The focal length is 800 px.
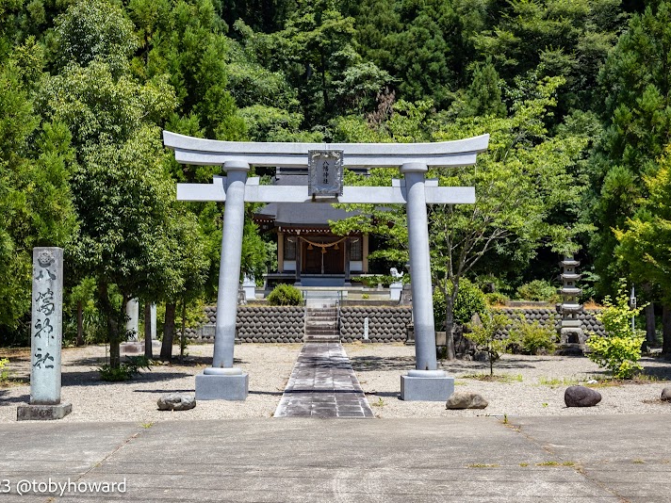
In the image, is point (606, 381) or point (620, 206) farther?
point (620, 206)

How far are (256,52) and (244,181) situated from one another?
122 feet

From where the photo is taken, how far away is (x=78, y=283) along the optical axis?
640 inches

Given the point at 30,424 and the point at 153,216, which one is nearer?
the point at 30,424

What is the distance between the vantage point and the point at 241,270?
2299 centimetres

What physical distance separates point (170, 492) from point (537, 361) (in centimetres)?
1771

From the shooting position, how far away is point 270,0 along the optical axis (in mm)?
57619

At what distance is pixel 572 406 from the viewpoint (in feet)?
42.0

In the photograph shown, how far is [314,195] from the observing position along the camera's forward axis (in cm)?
1418

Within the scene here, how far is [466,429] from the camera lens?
10.4 meters

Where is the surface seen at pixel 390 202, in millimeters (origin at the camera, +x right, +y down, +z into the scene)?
(1007, -887, 14690)

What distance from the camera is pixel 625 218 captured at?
24.8m

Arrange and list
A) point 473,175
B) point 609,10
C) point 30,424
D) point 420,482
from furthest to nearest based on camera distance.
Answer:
1. point 609,10
2. point 473,175
3. point 30,424
4. point 420,482

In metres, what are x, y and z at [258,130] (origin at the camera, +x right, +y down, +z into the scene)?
(-4.05, -6.39, 42.28)

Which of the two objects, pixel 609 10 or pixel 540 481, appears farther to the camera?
pixel 609 10

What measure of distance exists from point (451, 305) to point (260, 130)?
23787mm

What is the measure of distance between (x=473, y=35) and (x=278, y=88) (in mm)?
12665

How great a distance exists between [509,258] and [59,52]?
23.6 meters

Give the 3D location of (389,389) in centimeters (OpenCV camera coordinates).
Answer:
(106, 270, 1569)

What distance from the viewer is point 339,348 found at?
26.8 meters

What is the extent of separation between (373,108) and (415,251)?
3455 centimetres

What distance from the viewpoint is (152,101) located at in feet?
59.8

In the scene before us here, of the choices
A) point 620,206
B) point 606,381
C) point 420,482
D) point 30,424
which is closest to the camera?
point 420,482
